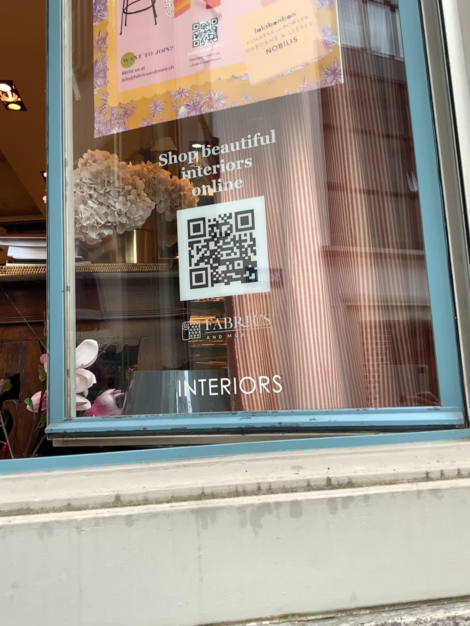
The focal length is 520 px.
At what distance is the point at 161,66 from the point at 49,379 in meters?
0.78

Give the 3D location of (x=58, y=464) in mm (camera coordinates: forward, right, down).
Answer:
(758, -254, 230)

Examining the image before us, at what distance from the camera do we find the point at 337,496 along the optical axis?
68 cm

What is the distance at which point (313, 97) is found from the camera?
4.23ft

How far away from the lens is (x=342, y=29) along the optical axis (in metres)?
1.28

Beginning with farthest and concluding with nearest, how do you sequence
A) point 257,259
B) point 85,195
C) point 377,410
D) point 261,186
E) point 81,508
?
point 85,195 > point 261,186 > point 257,259 > point 377,410 > point 81,508

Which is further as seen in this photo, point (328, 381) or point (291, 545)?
point (328, 381)

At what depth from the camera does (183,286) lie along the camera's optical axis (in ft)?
3.81

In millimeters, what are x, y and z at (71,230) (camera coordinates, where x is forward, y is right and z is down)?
(1279, -399, -187)

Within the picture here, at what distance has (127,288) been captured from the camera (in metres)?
1.50

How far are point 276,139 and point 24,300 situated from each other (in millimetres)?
812

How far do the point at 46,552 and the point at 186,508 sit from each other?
0.56ft

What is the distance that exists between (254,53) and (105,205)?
568 mm

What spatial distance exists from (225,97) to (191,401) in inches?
27.1

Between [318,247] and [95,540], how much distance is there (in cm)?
76

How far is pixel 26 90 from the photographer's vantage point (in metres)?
3.57

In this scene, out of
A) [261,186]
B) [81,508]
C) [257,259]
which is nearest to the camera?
[81,508]

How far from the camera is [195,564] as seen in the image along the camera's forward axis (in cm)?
64

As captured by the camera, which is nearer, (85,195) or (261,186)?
(261,186)

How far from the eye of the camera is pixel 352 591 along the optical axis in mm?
658

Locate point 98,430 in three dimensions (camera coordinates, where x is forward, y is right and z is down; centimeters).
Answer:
(114, -30, 27)

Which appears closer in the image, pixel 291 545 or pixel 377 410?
pixel 291 545

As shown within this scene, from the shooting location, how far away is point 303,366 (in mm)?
1166
